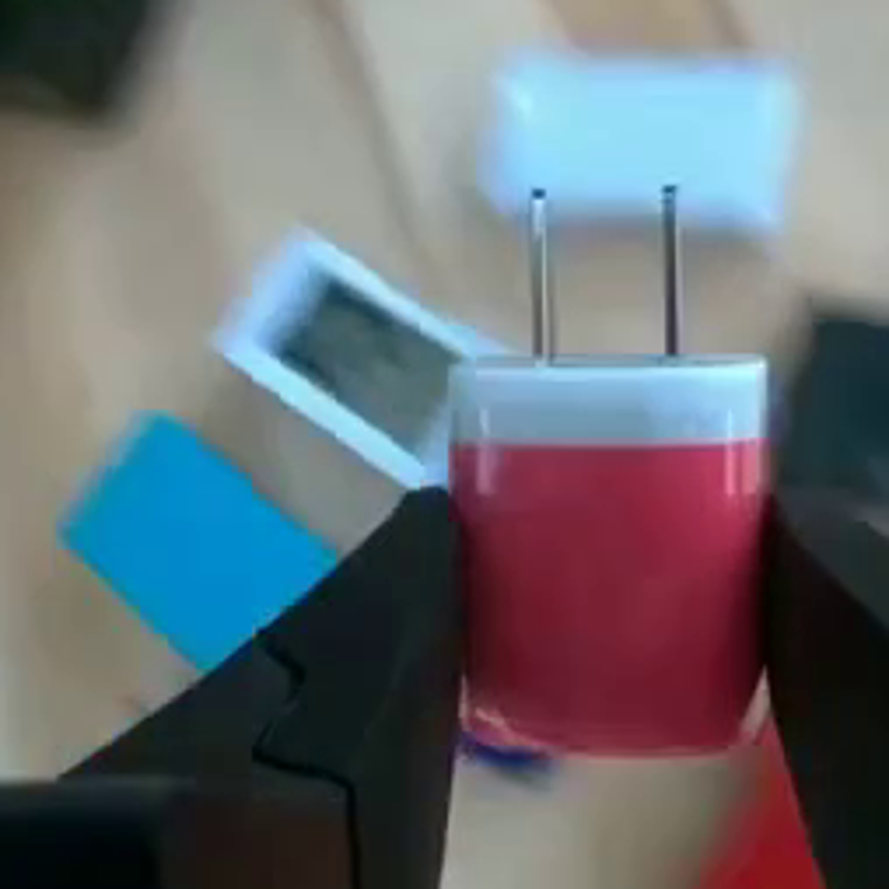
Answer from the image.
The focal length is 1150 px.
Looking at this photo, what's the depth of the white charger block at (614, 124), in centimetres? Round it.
That's 25 centimetres.
